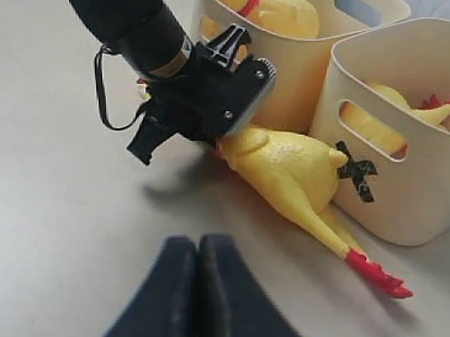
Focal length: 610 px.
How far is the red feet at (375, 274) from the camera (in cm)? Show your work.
True size ≈ 6.4 cm
Opposite edges: (346, 255), (409, 297)
Size in pixels = sqrt((409 - 346)^2 + (297 - 255)^2) = 76 px
Depth = focal length * true size / size in pixels = 610 * 6.4 / 76 = 51.4 cm
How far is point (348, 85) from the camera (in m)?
0.552
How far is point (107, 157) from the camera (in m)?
0.620
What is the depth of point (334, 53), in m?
0.591
